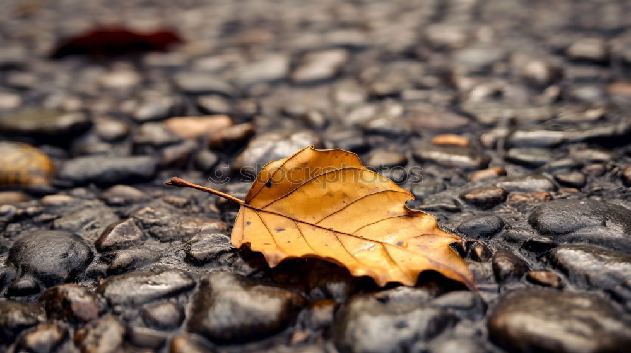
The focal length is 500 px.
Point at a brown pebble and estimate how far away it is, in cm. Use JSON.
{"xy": [197, 125], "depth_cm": 21.4}
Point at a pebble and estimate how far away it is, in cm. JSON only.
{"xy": [241, 309], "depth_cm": 12.1}
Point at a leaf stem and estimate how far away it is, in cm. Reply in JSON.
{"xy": [203, 188], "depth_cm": 14.9}
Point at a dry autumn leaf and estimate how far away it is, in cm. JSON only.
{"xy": [341, 219], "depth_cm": 13.9}
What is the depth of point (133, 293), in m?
0.128
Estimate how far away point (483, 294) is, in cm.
12.5
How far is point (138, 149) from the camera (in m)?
0.202
